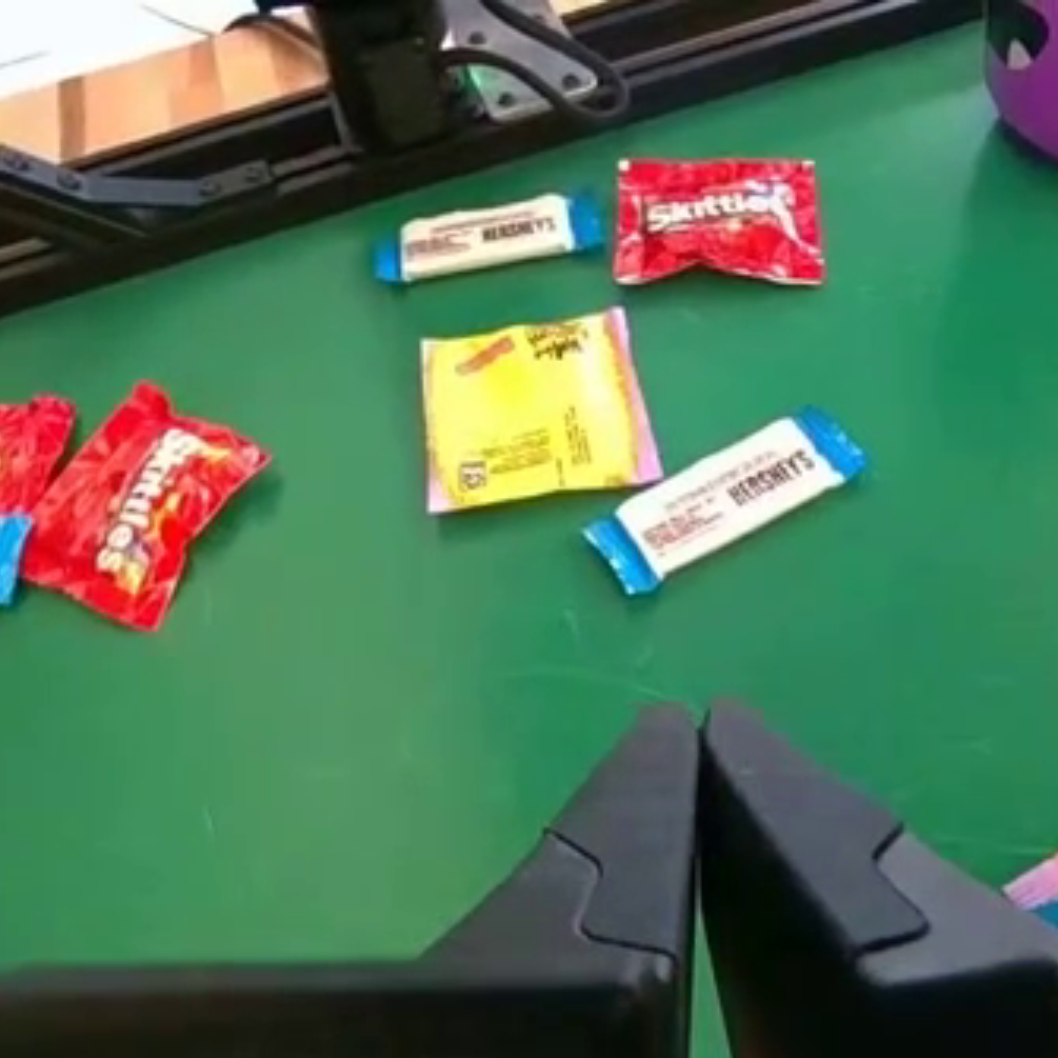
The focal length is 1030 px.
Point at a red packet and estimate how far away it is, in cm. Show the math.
Pixel: (134, 500)
Endpoints: (76, 598), (192, 422)
Apparent size = sqrt((192 - 76)**2 + (598 - 422)**2) = 211 px
Physical size ~ 7.4 cm
Depth = focal length * physical size / apparent size = 1030 * 7.4 / 211 = 36.1 cm
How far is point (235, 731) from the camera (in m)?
0.326
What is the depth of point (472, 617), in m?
0.339
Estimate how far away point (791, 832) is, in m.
0.075
